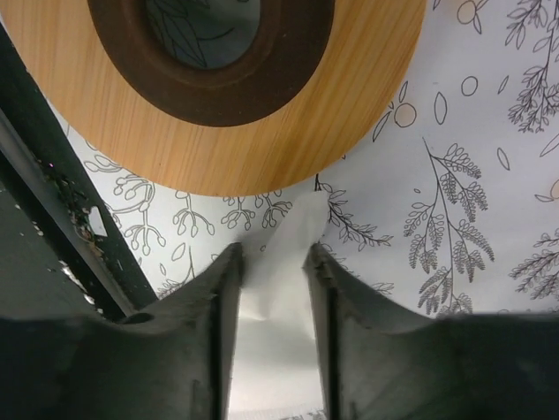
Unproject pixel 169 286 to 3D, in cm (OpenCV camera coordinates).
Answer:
(-5.2, 3.6, 16.3)

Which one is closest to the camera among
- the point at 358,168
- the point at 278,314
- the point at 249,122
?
the point at 249,122

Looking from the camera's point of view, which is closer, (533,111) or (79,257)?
(533,111)

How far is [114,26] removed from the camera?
3.85 inches

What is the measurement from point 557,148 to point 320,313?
108 mm

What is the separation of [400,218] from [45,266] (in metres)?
0.16

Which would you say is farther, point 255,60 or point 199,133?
point 199,133

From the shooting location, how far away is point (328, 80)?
10.6cm

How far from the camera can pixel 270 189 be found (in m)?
0.12

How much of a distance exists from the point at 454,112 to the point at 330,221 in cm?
6.1

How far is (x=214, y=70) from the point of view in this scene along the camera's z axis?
9.3cm

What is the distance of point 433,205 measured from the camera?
0.14 meters

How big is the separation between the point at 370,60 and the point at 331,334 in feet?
0.26

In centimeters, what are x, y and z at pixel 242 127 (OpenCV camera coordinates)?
(-1.2, -2.7, 11.4)

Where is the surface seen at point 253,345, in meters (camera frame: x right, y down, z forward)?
(-0.012, 0.065, 0.165)

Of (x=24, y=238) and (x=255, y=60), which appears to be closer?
(x=255, y=60)

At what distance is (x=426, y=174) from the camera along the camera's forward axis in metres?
0.13

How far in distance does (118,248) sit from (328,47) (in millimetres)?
126

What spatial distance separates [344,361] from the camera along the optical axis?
2.98 inches

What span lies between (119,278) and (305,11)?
0.14m

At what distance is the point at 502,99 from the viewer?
0.12 m

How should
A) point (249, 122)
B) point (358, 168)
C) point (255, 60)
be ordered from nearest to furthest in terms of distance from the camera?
point (255, 60) < point (249, 122) < point (358, 168)

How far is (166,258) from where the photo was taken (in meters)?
0.15
